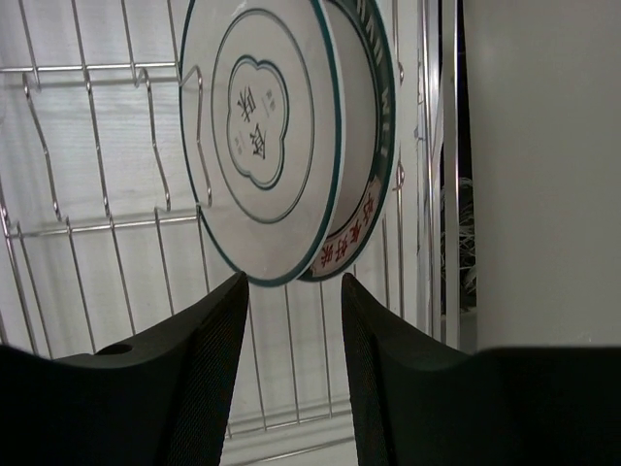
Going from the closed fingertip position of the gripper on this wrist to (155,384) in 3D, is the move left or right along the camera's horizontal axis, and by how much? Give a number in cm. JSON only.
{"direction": "left", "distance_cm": 1.8}

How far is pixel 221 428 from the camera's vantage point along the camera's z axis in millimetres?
105

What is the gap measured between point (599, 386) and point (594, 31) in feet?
0.96

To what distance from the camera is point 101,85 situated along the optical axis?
0.28m

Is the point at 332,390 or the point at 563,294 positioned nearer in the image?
the point at 563,294

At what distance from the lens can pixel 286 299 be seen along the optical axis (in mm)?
339

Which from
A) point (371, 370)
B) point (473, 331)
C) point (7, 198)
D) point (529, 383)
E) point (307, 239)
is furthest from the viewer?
point (473, 331)

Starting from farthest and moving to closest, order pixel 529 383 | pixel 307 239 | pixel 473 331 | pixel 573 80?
pixel 473 331, pixel 573 80, pixel 307 239, pixel 529 383

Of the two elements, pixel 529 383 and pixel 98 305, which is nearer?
pixel 529 383

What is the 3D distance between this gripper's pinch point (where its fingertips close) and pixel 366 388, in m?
0.07

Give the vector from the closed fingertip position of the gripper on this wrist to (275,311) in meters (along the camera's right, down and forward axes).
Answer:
(-0.026, 0.048, 0.190)

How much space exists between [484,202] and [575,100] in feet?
0.40

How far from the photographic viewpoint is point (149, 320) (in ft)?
1.04

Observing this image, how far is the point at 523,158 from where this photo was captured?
30.6 centimetres

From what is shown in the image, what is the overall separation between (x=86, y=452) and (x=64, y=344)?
12.50 inches

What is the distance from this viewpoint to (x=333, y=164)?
0.513 ft

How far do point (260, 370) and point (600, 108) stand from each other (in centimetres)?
32.6

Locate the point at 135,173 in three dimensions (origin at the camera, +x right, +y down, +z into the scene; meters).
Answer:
(-0.136, -0.051, 0.293)

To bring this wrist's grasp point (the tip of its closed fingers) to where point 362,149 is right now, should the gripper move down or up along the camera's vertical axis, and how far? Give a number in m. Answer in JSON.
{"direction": "up", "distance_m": 0.057}

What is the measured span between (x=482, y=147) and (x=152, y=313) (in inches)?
12.93

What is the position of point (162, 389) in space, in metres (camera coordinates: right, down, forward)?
(-0.024, 0.025, 0.062)

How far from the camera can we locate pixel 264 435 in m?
0.36

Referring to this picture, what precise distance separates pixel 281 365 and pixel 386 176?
0.807 ft

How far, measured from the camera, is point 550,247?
29.3cm

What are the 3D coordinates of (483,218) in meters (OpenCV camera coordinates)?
(0.167, -0.019, 0.365)

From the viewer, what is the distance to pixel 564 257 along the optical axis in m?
0.28

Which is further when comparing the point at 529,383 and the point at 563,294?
the point at 563,294
